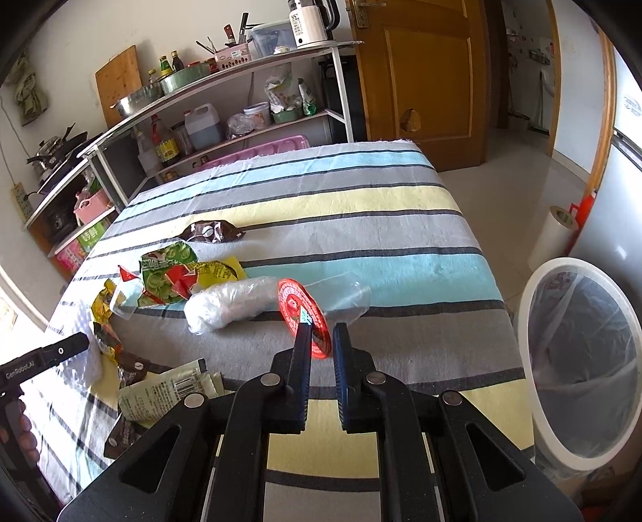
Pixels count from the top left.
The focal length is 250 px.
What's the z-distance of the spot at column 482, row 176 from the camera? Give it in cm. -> 114.6
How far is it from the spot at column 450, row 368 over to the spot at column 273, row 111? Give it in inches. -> 48.0
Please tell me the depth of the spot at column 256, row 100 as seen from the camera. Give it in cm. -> 103.4
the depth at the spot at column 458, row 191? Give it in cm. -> 107.3
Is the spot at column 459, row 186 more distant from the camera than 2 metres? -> Nope
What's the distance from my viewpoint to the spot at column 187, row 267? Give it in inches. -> 6.8
